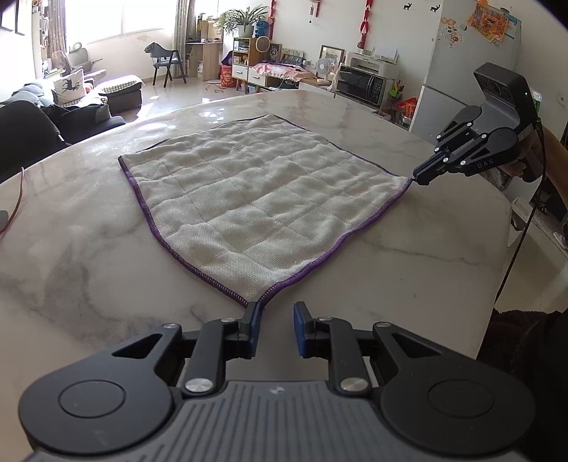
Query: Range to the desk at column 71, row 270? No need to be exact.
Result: Around 17cm
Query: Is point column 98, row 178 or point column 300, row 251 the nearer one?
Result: Point column 300, row 251
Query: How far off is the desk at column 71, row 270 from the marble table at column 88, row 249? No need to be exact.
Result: Around 3cm
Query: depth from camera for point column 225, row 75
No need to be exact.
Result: Around 330cm
